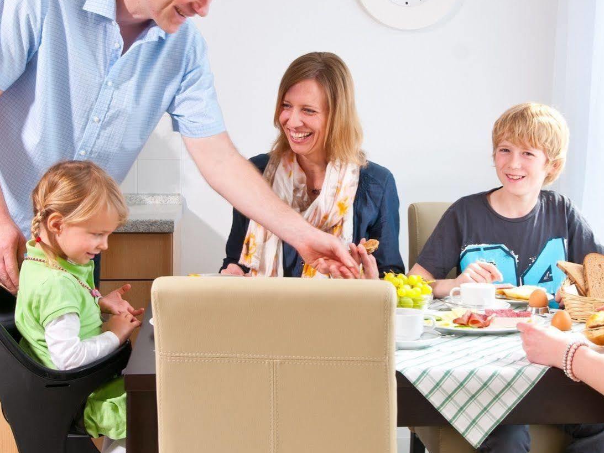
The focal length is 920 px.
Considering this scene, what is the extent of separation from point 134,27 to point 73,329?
2.45ft

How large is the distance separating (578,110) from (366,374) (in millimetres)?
2311

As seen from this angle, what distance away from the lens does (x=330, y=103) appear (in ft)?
8.20

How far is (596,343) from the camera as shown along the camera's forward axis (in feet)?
5.03

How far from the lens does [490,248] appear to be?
2.40 meters

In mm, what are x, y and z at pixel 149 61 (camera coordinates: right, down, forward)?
(-344, -371, 2074)

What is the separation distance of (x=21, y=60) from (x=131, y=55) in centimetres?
24

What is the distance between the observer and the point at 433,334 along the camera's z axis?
1694 millimetres

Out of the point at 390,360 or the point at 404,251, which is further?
the point at 404,251

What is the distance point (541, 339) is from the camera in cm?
144

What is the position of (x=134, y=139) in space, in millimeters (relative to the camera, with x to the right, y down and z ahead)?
(-384, -199, 2116)

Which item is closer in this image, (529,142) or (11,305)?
(11,305)

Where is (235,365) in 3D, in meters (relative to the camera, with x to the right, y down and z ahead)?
(-0.08, 0.18, 1.19)

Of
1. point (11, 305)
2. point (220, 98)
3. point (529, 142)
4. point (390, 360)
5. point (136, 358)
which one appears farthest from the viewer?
point (220, 98)

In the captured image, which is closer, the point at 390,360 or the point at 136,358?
the point at 390,360

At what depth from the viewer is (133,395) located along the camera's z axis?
1.39 m

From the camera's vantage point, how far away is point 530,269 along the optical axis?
240 cm

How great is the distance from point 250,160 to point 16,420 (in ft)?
4.08

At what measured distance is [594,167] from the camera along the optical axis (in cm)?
309

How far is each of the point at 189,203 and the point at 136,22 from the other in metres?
1.35

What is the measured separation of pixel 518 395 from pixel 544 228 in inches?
44.0

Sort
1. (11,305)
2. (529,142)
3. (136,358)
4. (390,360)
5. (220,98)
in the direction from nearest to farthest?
1. (390,360)
2. (136,358)
3. (11,305)
4. (529,142)
5. (220,98)

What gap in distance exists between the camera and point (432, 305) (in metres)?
2.01
